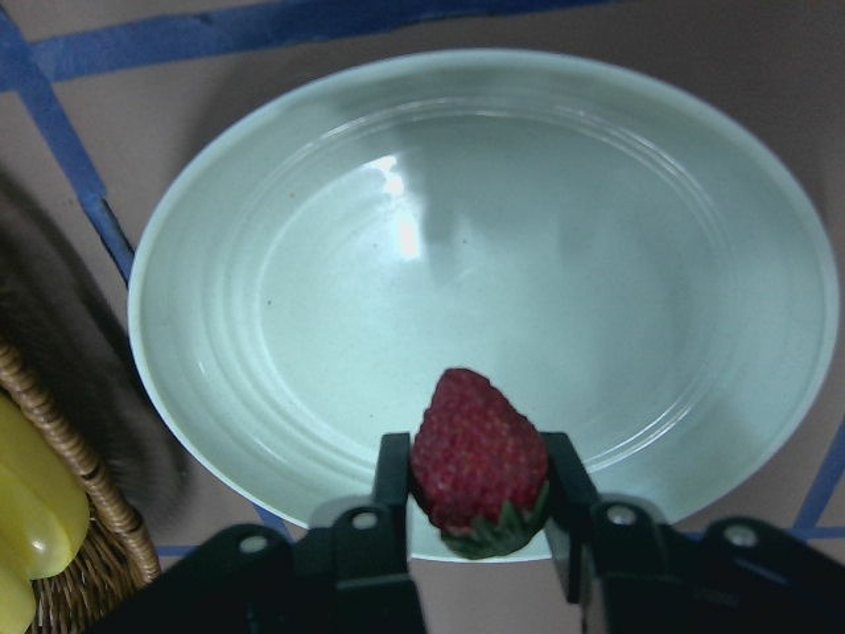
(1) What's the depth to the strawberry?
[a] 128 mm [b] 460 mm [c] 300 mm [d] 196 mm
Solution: a
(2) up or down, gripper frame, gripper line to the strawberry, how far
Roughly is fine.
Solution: Up: 14 mm.
